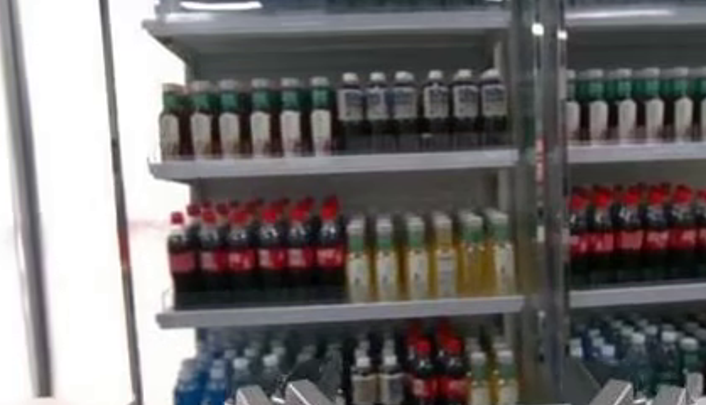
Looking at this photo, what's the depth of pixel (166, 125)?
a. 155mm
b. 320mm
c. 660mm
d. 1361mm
d. 1361mm
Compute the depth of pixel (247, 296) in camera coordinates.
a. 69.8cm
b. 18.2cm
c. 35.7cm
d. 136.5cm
d. 136.5cm
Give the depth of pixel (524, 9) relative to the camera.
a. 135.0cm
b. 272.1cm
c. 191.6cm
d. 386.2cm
a. 135.0cm
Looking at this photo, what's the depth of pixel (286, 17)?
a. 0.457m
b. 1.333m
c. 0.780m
b. 1.333m
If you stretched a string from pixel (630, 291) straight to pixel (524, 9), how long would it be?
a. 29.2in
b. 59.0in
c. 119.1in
a. 29.2in
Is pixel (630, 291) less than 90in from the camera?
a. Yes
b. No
a. Yes
